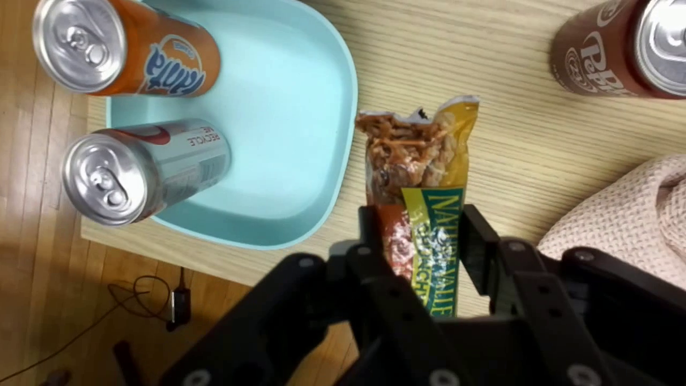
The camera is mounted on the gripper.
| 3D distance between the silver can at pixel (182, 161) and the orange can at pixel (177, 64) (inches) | 2.3 |
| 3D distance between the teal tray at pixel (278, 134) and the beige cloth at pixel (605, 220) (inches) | 9.5 |
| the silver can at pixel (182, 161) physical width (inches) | 2.1 |
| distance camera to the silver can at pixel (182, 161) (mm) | 246 |
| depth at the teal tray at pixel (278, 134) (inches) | 12.3 |
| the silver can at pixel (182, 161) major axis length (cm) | 10.9 |
